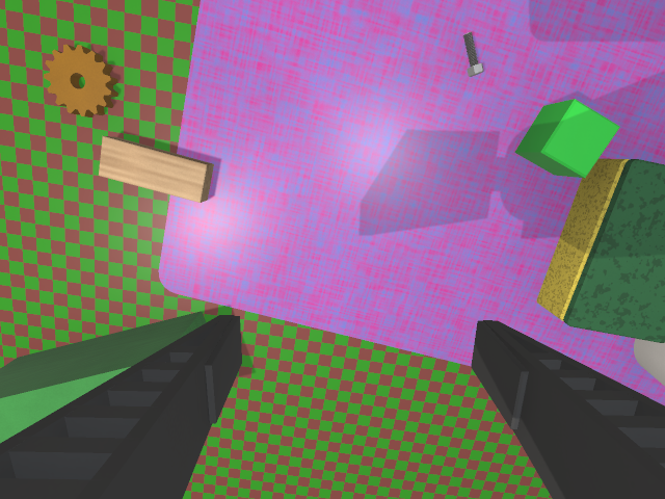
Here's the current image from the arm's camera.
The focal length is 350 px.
The photo places the block at x=155, y=168 at a depth of 21 centimeters.
In camera coordinates, the bolt at x=472, y=56 has a depth of 20 centimeters.
A straight line from the block at x=155, y=168 to the cube at x=567, y=138 would be 23 centimeters long.
Of the two, the cube at x=567, y=138 and the spot at x=560, y=335, the farther is the spot at x=560, y=335.
